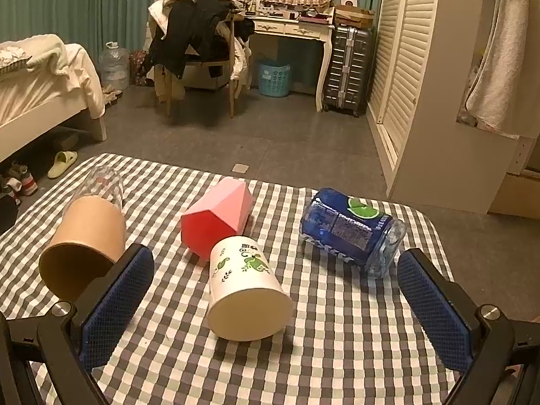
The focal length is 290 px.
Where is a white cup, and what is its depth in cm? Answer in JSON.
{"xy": [249, 306], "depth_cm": 20.4}
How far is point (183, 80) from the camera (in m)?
2.38
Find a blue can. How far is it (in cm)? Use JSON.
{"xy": [365, 237], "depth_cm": 28.2}
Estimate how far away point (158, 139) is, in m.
1.66
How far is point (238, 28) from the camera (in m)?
1.79
